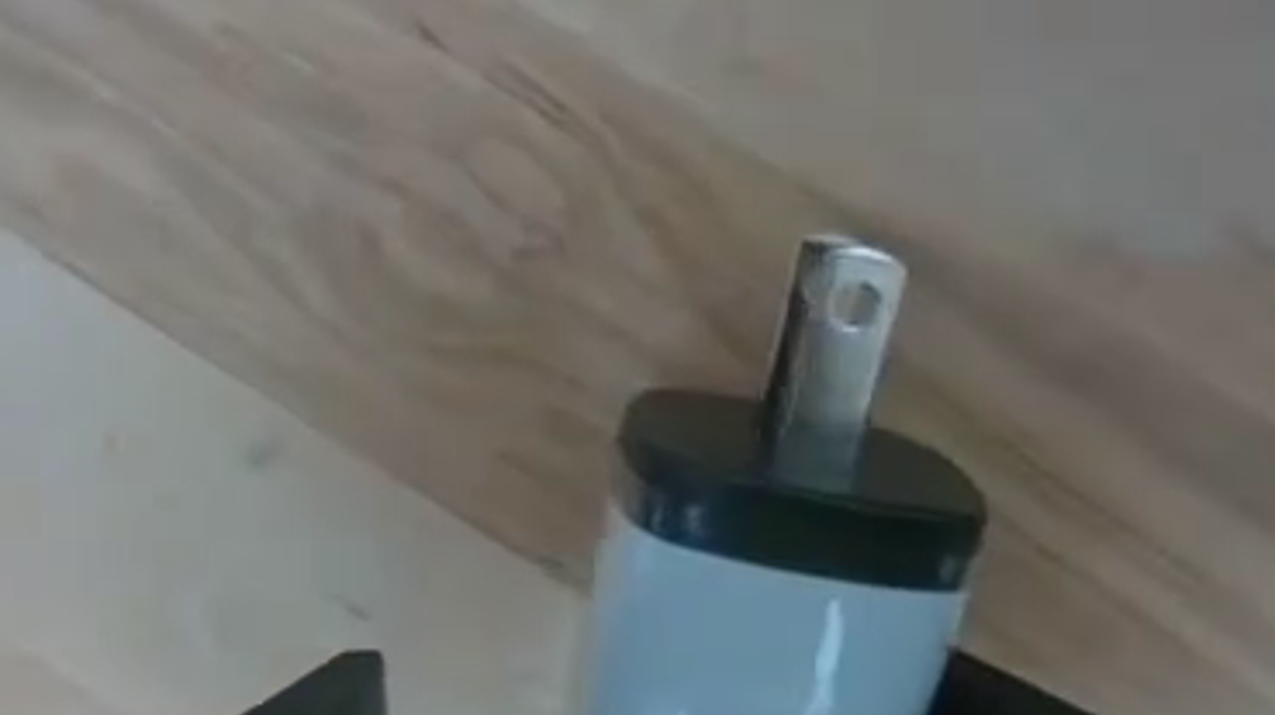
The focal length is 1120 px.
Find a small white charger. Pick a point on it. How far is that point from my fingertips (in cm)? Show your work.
Where the fingertips would meet: at (651, 705), depth ≈ 11.0 cm
Small white charger: at (765, 689), depth ≈ 9.0 cm
Ahead = object depth - fingertip depth = 9.0 - 11.0 = -2.0 cm
Right of the fingertips ≈ 0.7 cm
Down from the fingertips ≈ -0.5 cm
Distance = √(ahead² + right² + down²) = √((-2.0)² + 0.7² + (-0.5)²) = 2.2 cm
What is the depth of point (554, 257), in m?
0.112
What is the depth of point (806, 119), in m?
0.106
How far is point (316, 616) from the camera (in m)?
0.126
